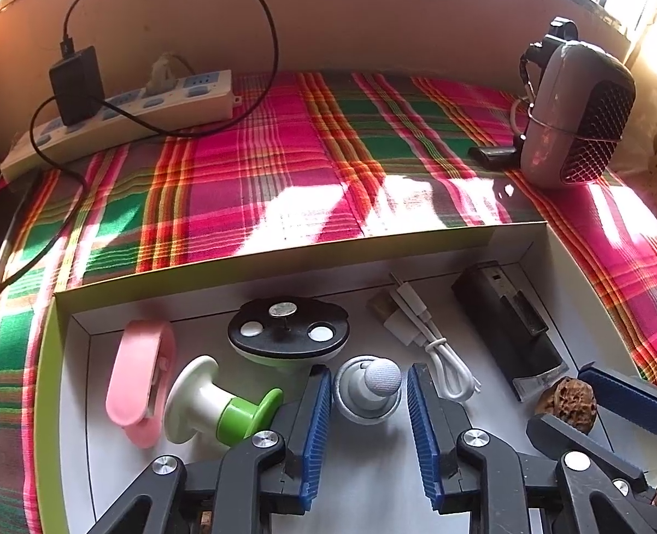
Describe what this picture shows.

Dark gripper fingers with blue pads reach over a shallow open box holding small items, including a pink object and a white cable, on a bright plaid cloth with a power strip and a speaker-like device behind it.

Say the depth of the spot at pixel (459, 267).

approximately 0.162 m

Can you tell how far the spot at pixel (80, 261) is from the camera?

approximately 0.162 m

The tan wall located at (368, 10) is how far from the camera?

approximately 0.309 m

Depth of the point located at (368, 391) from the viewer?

approximately 0.105 m

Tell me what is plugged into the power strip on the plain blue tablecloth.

The cloth is a multicolored plaid, mostly pink, green and orange, rather than plain blue, and a black adapter with a cable is plugged into the strip.

